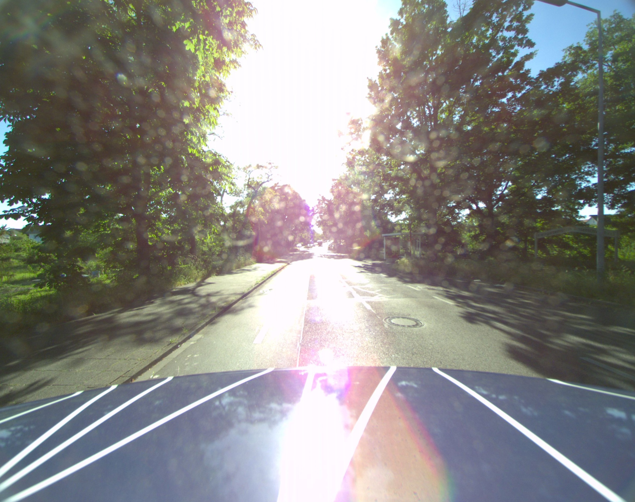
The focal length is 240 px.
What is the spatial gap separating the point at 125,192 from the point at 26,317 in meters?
4.03

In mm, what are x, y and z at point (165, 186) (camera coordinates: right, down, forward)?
(-4179, -1768, 6405)

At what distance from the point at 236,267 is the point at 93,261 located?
839 cm

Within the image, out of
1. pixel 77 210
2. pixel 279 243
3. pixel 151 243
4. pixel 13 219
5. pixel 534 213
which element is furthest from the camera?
pixel 279 243

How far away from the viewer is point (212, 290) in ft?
28.8

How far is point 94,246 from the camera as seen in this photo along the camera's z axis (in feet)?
30.8

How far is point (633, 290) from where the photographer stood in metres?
5.94

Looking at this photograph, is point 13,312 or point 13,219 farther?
point 13,219

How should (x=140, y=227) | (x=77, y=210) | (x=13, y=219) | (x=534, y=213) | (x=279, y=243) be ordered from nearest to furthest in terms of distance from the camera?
(x=77, y=210) → (x=13, y=219) → (x=140, y=227) → (x=534, y=213) → (x=279, y=243)

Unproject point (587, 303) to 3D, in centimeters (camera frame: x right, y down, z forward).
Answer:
(683, 133, 616)

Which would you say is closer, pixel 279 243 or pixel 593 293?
pixel 593 293

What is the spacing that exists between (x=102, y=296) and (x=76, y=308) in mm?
711

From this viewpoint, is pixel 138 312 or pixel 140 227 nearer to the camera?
pixel 138 312

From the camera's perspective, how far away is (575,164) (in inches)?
544

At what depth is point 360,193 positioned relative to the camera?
28.4 metres

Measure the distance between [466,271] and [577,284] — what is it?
4.11 m

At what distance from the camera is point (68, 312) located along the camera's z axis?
5.02 metres

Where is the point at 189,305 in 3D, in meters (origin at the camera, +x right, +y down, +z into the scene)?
(-3.60, 1.51, 6.62)

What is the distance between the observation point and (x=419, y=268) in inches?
501

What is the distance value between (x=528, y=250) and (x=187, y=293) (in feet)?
86.4

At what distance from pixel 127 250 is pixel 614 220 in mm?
28195

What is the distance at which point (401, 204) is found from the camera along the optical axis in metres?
29.4

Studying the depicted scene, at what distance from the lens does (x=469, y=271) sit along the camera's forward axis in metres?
10.9
